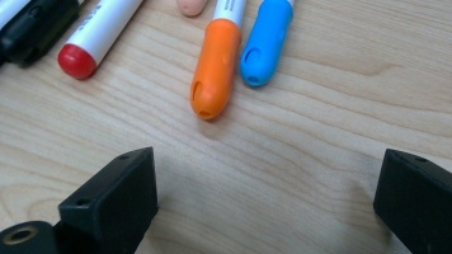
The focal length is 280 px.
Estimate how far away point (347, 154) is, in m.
0.112
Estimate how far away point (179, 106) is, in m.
0.123
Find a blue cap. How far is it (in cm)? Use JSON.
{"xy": [259, 60], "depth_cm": 11.7}
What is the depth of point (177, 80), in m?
0.130
